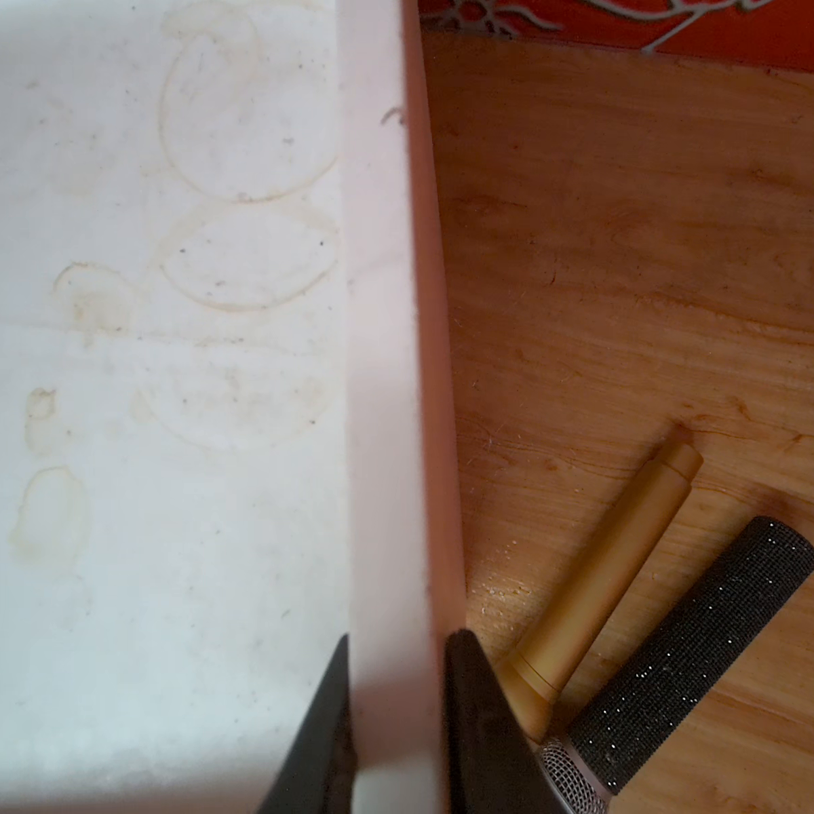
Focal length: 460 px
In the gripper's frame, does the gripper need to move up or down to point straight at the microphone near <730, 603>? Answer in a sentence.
It's down in the gripper's frame.

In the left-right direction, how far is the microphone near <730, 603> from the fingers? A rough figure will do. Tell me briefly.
Should be 195 mm right.

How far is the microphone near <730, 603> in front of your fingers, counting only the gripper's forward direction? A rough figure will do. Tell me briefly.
136 mm along the approach axis.

